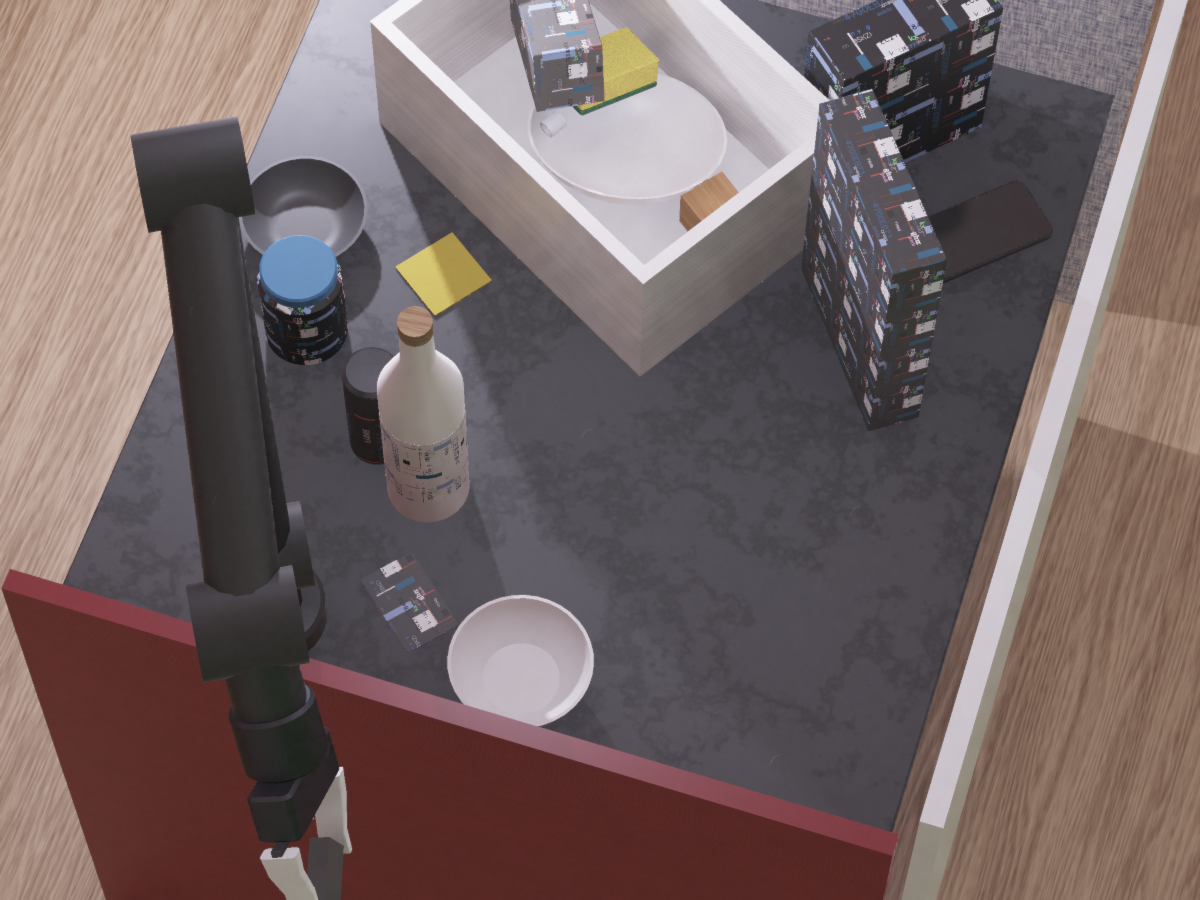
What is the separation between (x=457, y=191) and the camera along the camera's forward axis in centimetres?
334.2

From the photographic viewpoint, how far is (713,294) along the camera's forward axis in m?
3.25

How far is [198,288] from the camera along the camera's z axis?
2.59 meters

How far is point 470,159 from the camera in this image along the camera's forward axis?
3.26m

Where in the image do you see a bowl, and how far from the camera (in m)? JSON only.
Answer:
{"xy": [521, 659], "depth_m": 3.121}

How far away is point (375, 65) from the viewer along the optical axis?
3.31 metres

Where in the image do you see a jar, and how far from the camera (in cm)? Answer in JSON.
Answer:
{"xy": [302, 300], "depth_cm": 316.3}

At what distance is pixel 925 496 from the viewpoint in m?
3.21

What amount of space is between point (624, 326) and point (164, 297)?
100.0 centimetres

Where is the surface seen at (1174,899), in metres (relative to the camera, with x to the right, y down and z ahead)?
(0.613, 0.480, 3.716)

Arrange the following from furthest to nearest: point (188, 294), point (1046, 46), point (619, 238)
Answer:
point (1046, 46), point (619, 238), point (188, 294)

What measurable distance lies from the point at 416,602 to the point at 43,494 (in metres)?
0.92

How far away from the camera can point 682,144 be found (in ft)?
11.04

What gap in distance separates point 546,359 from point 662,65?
0.34 metres

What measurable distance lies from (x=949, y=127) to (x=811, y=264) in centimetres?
21.5

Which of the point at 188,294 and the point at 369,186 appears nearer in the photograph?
the point at 188,294

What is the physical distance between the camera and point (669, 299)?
125.24 inches

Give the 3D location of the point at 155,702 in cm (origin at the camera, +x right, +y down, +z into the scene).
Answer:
(-40.1, 22.8, 313.6)

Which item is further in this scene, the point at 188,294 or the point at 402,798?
the point at 402,798
